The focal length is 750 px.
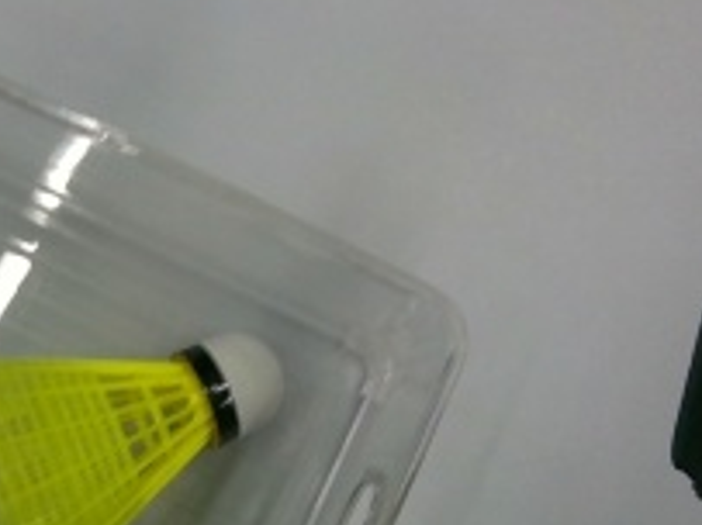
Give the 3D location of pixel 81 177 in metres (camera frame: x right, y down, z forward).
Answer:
(-0.080, -0.025, 0.215)

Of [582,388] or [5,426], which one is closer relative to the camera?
[5,426]

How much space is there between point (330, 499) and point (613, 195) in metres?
0.12

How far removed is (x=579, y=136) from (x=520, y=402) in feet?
0.27

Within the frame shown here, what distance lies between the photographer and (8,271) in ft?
0.68

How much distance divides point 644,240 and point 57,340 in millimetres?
175

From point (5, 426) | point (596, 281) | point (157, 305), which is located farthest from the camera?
point (596, 281)

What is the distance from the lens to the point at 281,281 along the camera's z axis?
0.716 feet

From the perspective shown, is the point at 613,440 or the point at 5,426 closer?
the point at 5,426

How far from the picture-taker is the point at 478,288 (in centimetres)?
22.7

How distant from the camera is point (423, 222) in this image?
0.23m

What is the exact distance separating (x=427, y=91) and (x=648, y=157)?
69 mm

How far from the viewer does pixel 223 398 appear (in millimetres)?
187

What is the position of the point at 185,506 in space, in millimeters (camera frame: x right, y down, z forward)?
(-46, 68, 202)

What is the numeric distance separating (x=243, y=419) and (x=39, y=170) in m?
0.10

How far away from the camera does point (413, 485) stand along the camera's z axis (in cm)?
21.3

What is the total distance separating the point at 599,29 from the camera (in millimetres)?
249

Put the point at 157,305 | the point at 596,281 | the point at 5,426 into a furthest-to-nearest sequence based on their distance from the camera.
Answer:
the point at 596,281
the point at 157,305
the point at 5,426

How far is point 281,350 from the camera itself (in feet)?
0.70

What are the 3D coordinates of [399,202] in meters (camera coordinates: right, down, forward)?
(0.013, -0.018, 0.228)

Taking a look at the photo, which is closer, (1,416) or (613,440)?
(1,416)

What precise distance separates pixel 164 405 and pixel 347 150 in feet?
0.31

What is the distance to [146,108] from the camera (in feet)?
0.73
